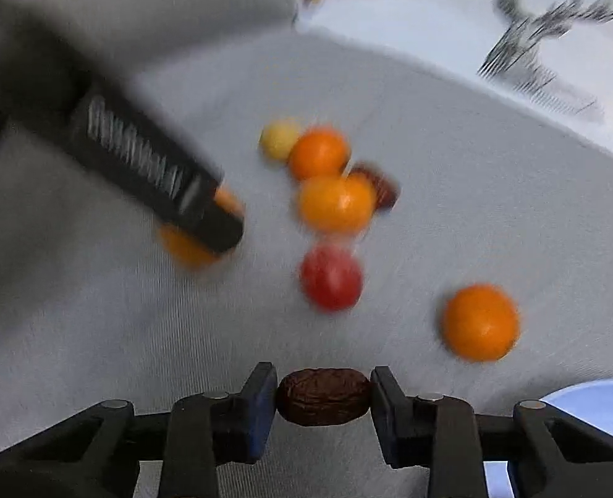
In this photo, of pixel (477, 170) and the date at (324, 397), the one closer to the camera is the date at (324, 397).
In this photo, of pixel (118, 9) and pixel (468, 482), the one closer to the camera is pixel (468, 482).
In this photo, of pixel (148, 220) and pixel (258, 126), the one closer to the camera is pixel (148, 220).
